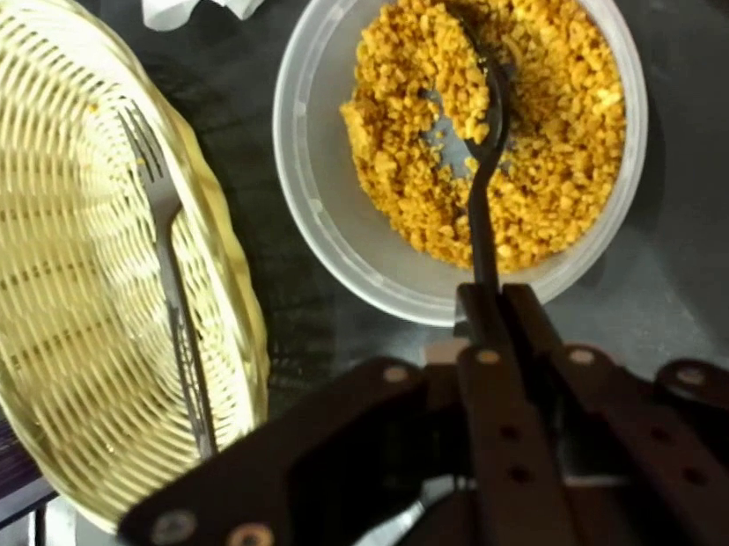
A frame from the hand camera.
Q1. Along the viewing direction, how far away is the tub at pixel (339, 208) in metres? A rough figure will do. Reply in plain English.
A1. It's about 0.23 meters away.

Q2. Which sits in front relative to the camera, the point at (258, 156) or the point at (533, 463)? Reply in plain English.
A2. It looks like the point at (533, 463) is nearer.

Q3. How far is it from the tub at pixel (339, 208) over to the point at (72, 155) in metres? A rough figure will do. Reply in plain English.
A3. ~0.17 meters

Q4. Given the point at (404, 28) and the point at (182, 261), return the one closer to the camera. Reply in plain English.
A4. I'd say the point at (404, 28).

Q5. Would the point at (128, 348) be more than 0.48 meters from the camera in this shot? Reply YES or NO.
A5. NO

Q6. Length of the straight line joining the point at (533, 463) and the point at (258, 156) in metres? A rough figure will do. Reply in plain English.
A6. Roughly 0.22 meters in a straight line.

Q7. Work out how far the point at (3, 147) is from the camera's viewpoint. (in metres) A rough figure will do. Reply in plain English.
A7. 0.31 meters from the camera.

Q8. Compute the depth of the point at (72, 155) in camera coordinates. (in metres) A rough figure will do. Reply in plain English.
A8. That's 0.32 meters.

